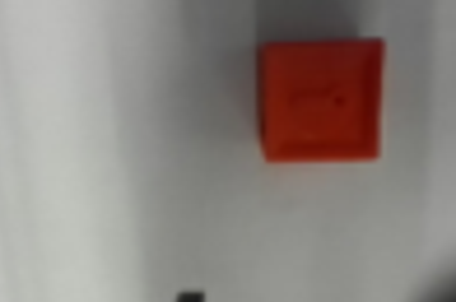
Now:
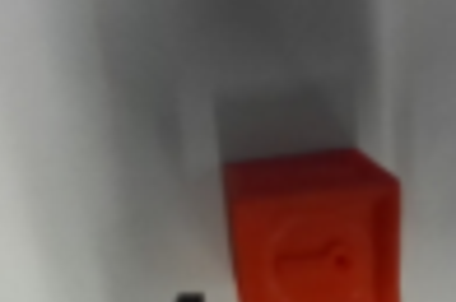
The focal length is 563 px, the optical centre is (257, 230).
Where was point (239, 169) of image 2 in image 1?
[269, 42]
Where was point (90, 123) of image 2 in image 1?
[162, 1]
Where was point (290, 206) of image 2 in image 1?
[305, 54]
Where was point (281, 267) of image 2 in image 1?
[295, 101]
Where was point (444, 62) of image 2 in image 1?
out of view
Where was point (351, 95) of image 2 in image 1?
out of view
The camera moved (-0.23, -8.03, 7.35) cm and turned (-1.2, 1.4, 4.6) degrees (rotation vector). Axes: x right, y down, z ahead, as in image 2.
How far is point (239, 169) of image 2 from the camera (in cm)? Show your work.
In image 1: (269, 42)
Lens distortion: small
Without the rotation = (269, 42) rotated by (1.2, -1.4, -4.6) degrees = (240, 29)
Disparity in y = 29 - 169 = -140 px
Pixels from centre = 29 - 230 = -201 px
Depth = (focal length · move down - pixels from centre · move ahead) / disparity = (563 · (-8.03) - (-201) · 7.35) / (-140) = (-4520.89 - (-1477.35)) / (-140) = -3043.54 / (-140) = 21.7 cm
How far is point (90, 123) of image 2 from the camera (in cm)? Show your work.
In image 1: (162, 1)
Lens distortion: small
Without the rotation = (162, 1) rotated by (1.2, -1.4, -4.6) degrees = (128, -5)
Disparity in y = -5 - 123 = -128 px
Pixels from centre = -5 - 230 = -235 px
Depth = (focal length · move down - pixels from centre · move ahead) / disparity = (563 · (-8.03) - (-235) · 7.35) / (-128) = (-4520.89 - (-1727.25)) / (-128) = -2793.64 / (-128) = 21.8 cm
